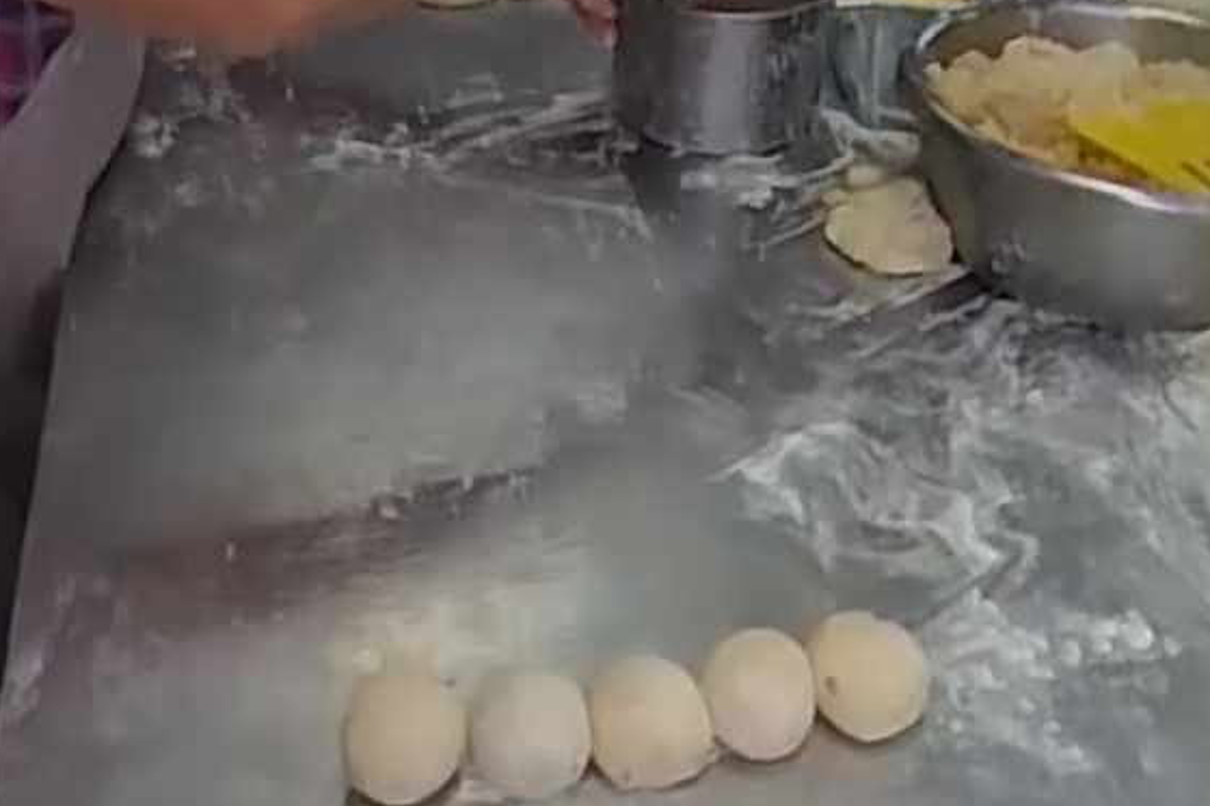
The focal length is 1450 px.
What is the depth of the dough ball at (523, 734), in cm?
52.8
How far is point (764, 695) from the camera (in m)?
0.524
